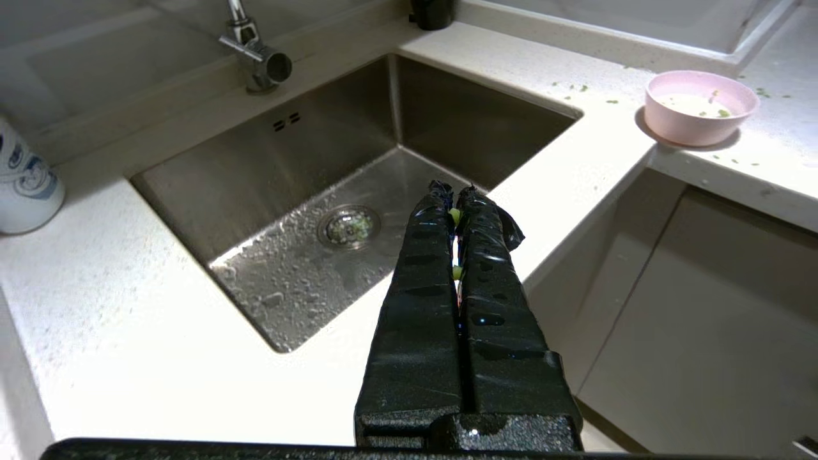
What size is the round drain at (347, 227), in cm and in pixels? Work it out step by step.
Real span: about 11.0 cm
Edge pixels: (318, 227), (379, 227)
Span in the image = 379 - 318 = 61 px
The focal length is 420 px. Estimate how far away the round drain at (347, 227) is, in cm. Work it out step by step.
Distance from the camera = focal length * real span / span in the image = 420 * 11.0 / 61 = 75.7 cm
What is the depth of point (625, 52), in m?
0.651
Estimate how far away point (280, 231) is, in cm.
75.2
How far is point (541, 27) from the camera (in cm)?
72.3
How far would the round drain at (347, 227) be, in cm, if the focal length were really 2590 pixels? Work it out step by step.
Distance from the camera = focal length * real span / span in the image = 2590 * 11.0 / 61 = 467.0 cm
